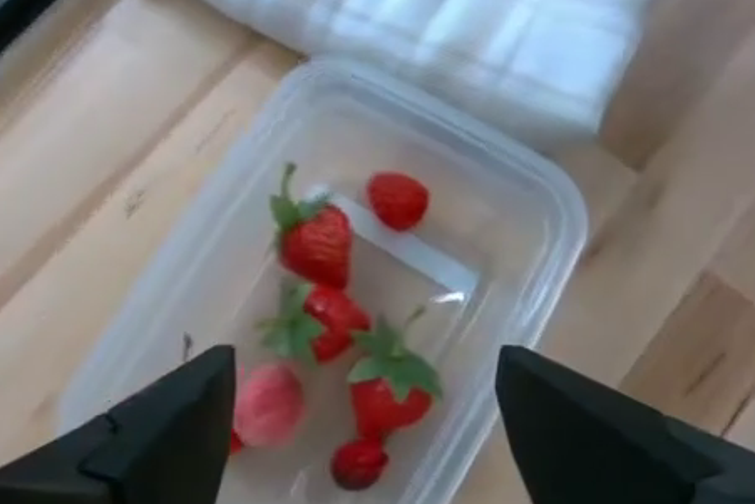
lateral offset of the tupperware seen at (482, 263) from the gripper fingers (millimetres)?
Approximately 56 mm to the right.
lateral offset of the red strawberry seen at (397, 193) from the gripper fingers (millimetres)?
Approximately 18 mm to the right.
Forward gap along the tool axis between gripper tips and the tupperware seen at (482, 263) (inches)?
Roughly 5.0 in.
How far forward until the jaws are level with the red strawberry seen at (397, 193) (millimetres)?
Still 127 mm.
